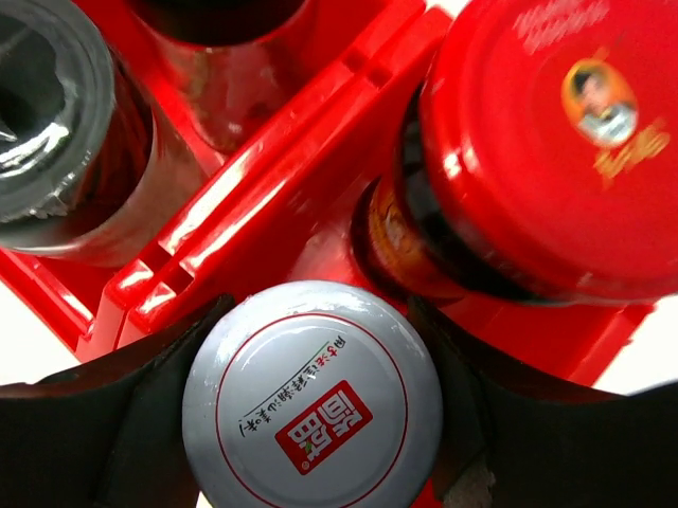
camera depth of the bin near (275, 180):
12.6 cm.
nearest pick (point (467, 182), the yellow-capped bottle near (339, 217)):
Not in frame.
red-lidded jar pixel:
(561, 138)
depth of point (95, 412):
6.5 cm.
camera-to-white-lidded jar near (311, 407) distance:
9.0 cm.
